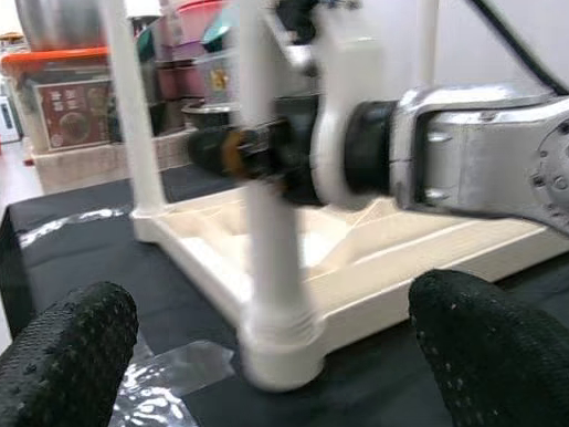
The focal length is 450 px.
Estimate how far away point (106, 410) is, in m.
0.083
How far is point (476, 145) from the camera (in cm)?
17.8
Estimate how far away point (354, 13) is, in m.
0.194
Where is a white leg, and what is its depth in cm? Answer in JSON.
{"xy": [149, 201], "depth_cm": 51.4}
